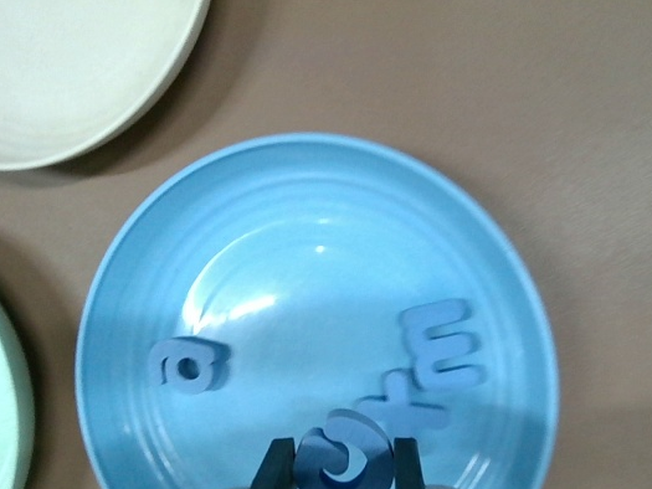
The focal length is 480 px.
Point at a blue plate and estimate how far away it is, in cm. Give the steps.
Location: (286, 251)
Edge pixels: (81, 330), (546, 321)
Span in the image = √((546 − 81)² + (330 − 321)²) = 465 px
Actual span ≈ 19.3 cm
Depth = focal length × actual span ÷ span in the image = 480 × 19.3 ÷ 465 = 19.9 cm
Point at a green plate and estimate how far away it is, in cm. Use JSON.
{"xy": [4, 397], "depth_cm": 23.8}
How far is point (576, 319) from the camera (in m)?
0.196
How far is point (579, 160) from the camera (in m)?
0.195
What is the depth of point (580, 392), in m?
0.197
